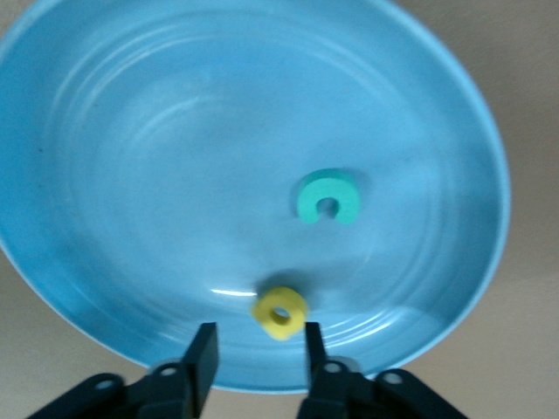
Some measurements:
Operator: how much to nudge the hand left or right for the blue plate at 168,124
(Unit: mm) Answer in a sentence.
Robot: To be in line with the blue plate at 168,124, the fingertips should slide 32 millimetres left.
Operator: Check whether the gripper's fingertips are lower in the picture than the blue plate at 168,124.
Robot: Yes.
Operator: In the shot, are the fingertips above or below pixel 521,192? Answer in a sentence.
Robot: In the shot, the fingertips are below pixel 521,192.
